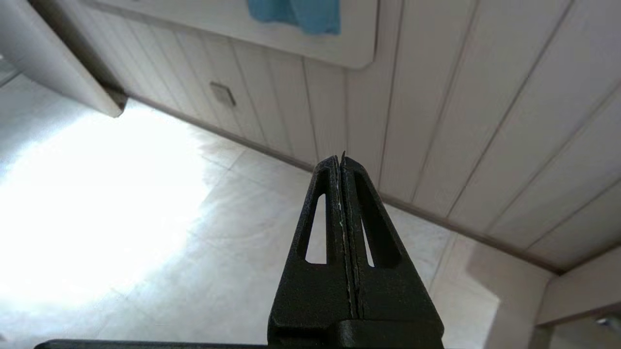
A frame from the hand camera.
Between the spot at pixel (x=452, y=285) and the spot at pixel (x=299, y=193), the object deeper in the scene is the spot at pixel (x=299, y=193).
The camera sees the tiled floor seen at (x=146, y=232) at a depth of 1230 mm.
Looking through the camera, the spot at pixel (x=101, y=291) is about 1129 mm away.
